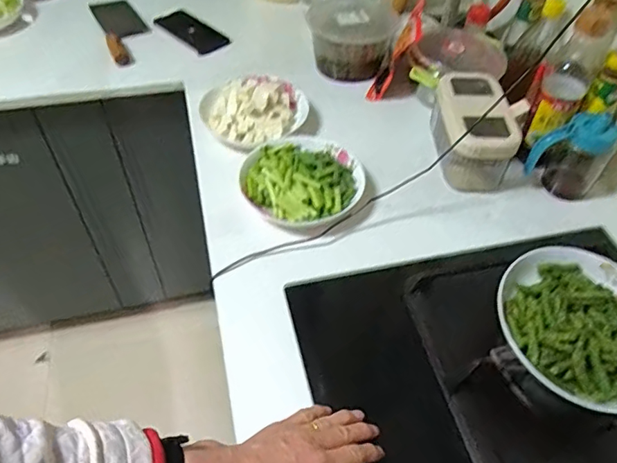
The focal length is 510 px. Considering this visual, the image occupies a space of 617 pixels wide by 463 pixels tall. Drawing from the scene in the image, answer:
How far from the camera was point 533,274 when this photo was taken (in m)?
0.55

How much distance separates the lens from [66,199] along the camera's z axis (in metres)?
1.20

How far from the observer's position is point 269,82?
85.1 cm

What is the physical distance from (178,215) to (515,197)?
0.89m

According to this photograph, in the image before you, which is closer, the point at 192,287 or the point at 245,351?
the point at 245,351

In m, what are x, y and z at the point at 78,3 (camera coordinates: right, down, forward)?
(-0.493, -0.489, 1.089)

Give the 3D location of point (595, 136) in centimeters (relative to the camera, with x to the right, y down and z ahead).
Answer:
(39.7, -13.1, 70.3)

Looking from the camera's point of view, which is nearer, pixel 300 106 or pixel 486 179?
pixel 486 179

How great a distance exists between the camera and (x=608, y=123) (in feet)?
2.30

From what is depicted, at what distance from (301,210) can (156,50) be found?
522mm

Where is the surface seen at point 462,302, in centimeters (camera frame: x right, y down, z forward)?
(17.7, 8.2, 58.4)

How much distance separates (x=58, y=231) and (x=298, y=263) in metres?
0.86

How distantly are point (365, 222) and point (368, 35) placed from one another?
38.1cm

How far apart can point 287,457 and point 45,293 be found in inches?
48.58

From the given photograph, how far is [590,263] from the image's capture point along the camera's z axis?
562mm

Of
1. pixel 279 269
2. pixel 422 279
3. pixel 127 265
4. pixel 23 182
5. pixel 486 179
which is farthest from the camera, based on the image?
pixel 127 265

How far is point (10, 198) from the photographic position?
114.0cm

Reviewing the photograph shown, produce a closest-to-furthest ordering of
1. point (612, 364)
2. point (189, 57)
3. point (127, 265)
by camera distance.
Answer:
point (612, 364)
point (189, 57)
point (127, 265)

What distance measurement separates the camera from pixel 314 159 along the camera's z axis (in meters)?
0.75

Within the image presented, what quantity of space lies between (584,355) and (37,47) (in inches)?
40.03

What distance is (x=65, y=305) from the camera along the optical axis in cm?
148.6

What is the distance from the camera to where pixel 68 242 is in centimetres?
133.0

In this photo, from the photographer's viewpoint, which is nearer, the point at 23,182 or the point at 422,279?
the point at 422,279
